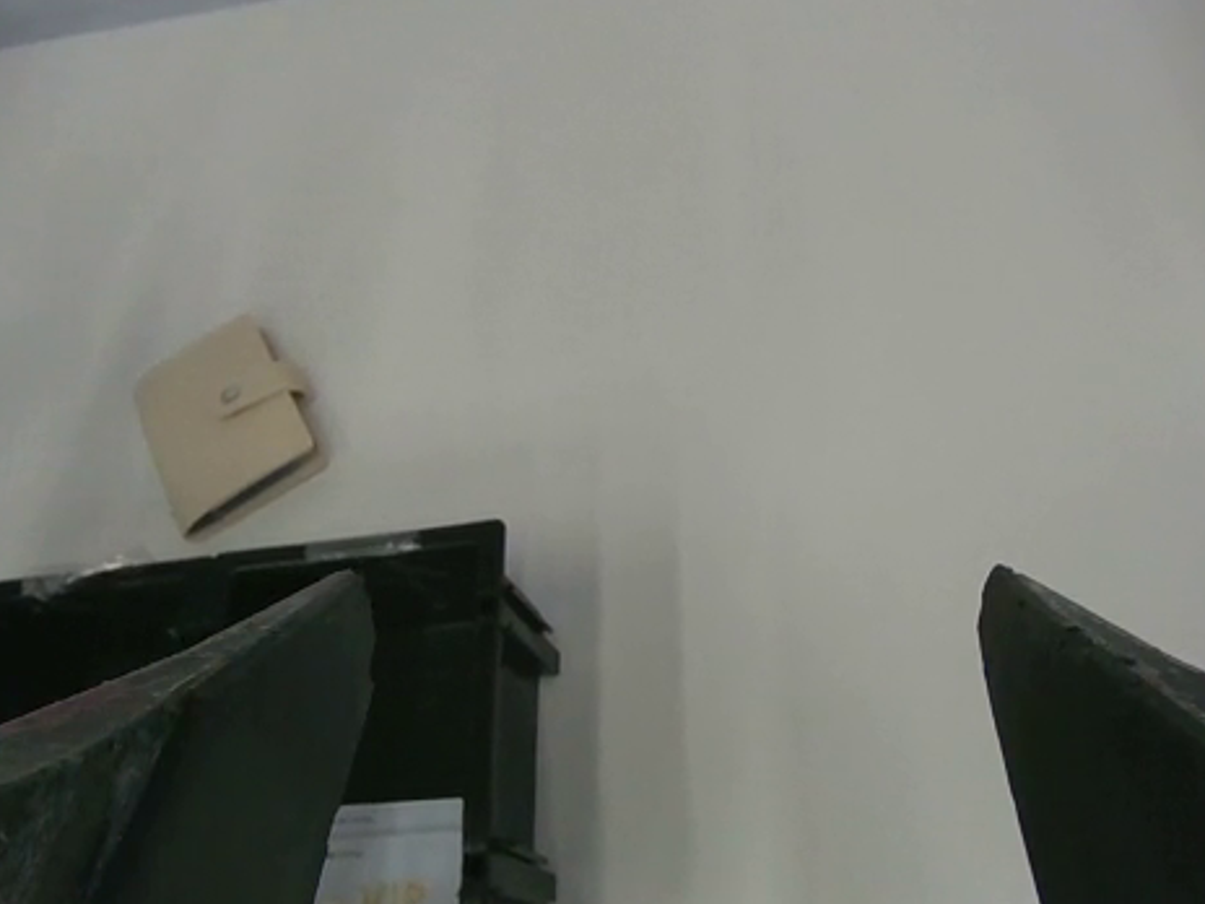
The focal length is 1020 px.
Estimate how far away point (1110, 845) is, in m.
0.10
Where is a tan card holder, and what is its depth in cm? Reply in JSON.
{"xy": [227, 432], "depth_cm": 50.7}
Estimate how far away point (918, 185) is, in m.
0.53
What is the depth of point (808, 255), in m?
0.52
